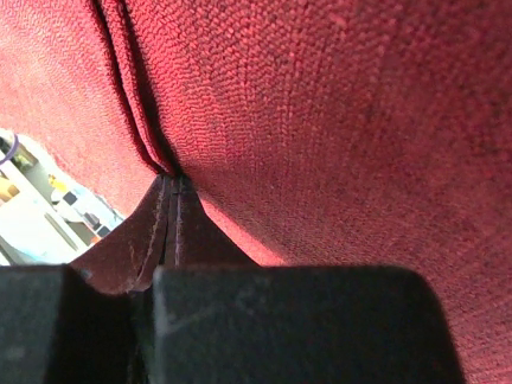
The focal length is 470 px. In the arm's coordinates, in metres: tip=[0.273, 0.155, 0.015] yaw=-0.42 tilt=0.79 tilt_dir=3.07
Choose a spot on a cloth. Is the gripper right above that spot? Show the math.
Cloth: pixel (314, 27)
Going straight down, the gripper lands at: (176, 184)
Offset right in the image ≈ 0.025 m
Offset up in the image ≈ 0.101 m
Image right, in the arm's axes = (cos(yaw), sin(yaw)) = (cos(-0.42), sin(-0.42)) = (0.913, -0.408)
Image up, in the arm's axes = (-sin(yaw), cos(yaw)) = (0.408, 0.913)
Move = offset right × image right + offset up × image up = 0.025 × (0.913, -0.408) + 0.101 × (0.408, 0.913) = (0.064, 0.082) m
Target = tip + move = (0.273, 0.155) + (0.064, 0.082) = (0.337, 0.237) m
Length of the move = √(0.064² + 0.082²) = 0.104 m
Lined up (within 0.02 m)? 0.104 ≥ 0.02, so no
